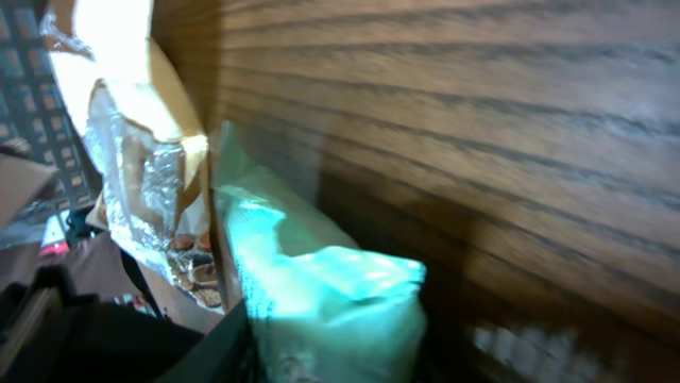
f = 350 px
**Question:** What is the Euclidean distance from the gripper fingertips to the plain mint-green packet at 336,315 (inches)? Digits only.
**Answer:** 1.1

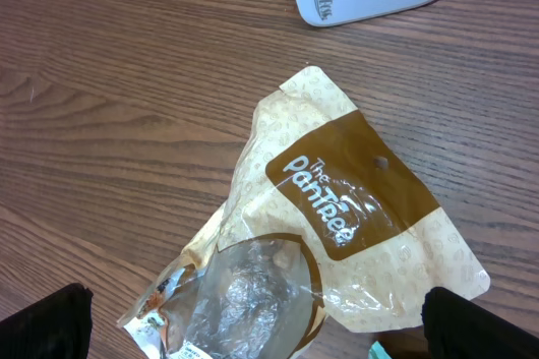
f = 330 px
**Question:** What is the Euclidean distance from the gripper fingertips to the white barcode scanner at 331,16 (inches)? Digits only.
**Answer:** 7.3

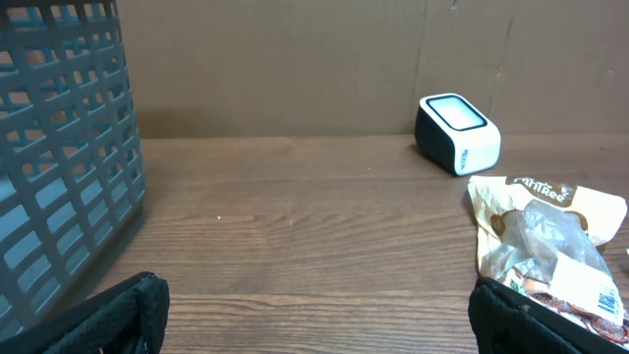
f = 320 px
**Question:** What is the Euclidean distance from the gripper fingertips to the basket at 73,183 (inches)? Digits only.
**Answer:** 10.0

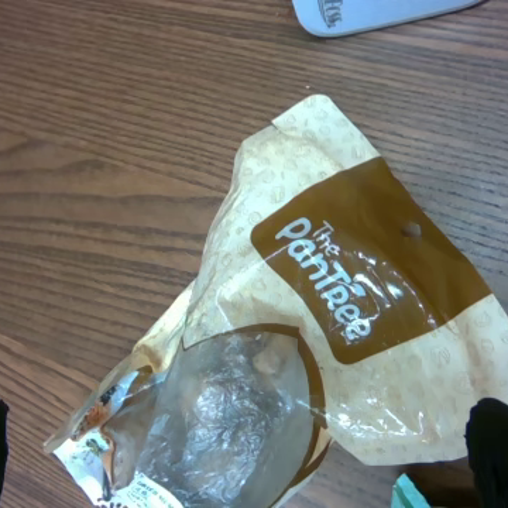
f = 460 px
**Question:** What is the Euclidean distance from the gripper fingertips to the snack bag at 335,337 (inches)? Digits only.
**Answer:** 3.3

